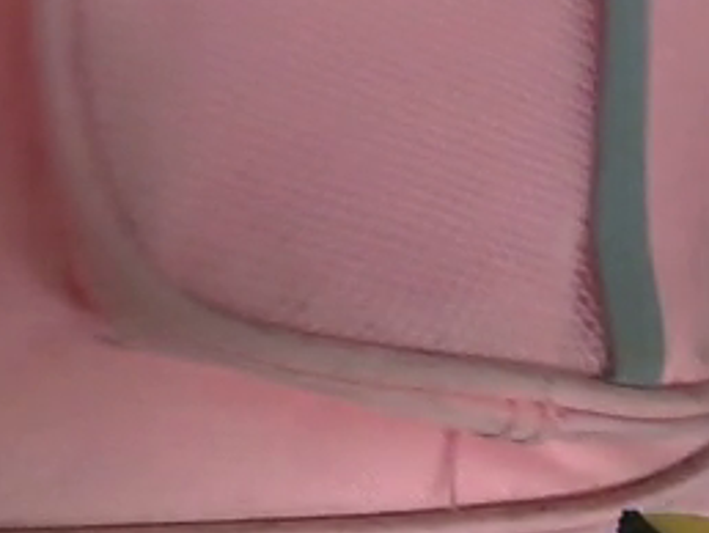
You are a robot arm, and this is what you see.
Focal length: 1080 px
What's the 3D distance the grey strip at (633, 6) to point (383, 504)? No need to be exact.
Roughly 3 inches in a straight line.
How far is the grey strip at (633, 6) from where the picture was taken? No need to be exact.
Its depth is about 7 inches.
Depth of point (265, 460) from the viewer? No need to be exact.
Roughly 6 inches.
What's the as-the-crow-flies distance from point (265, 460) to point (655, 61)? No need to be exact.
Close to 3 inches.
